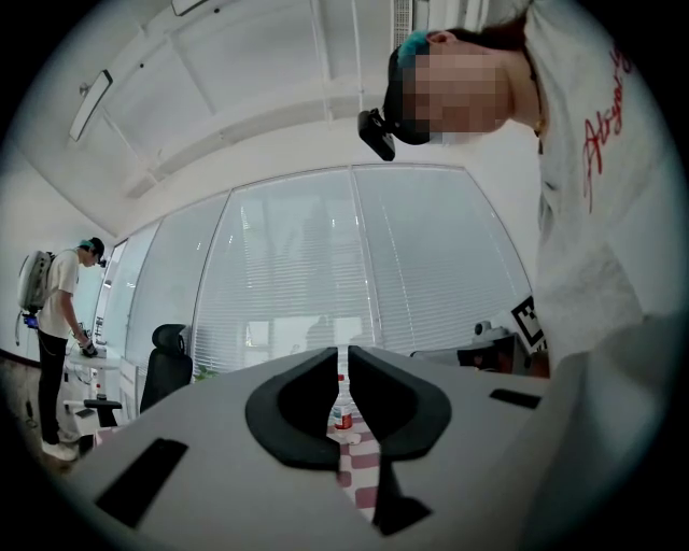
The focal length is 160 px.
0.35 m — is the point at (243, 310) closer than that to the camera? Write 1 for yes and 0 for no. 0
0.7 m — is the point at (407, 155) closer than that to the camera? Write 1 for yes and 0 for no. 0
0.94 m — is the point at (346, 170) closer than that to the camera? Write 1 for yes and 0 for no. 0
